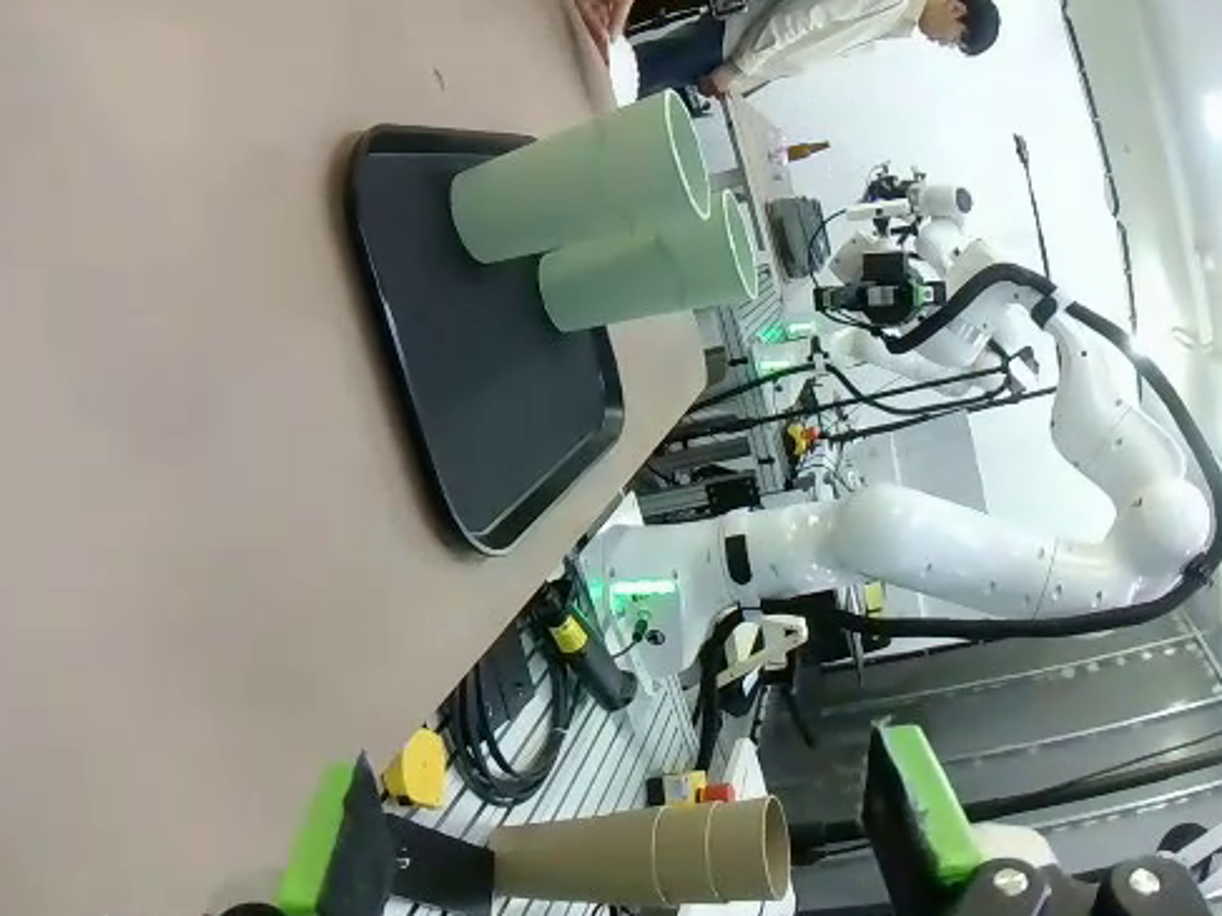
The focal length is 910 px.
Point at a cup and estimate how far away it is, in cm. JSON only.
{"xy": [626, 169], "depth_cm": 51.9}
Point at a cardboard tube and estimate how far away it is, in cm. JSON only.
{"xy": [746, 841], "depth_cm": 64.0}
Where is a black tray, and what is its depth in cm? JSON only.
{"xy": [513, 400], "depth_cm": 62.3}
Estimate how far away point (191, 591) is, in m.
0.31
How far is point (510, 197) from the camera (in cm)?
54.9
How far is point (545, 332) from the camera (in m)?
0.70
